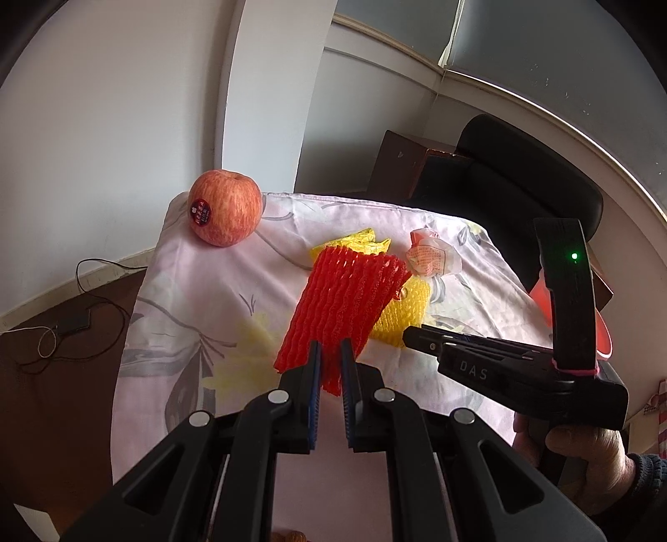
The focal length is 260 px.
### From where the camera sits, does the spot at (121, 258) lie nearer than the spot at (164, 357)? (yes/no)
No.

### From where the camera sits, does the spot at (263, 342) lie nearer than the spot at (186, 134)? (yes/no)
Yes.

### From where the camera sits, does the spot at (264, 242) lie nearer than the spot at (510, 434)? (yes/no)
No.

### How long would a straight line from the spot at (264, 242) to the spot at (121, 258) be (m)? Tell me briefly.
Looks like 0.802 m.

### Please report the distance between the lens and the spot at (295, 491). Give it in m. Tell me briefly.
Roughly 0.116 m.

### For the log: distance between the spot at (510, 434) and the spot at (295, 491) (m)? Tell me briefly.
roughly 0.194 m

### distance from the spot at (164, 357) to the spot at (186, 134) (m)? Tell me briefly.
Around 0.741 m, point to point.

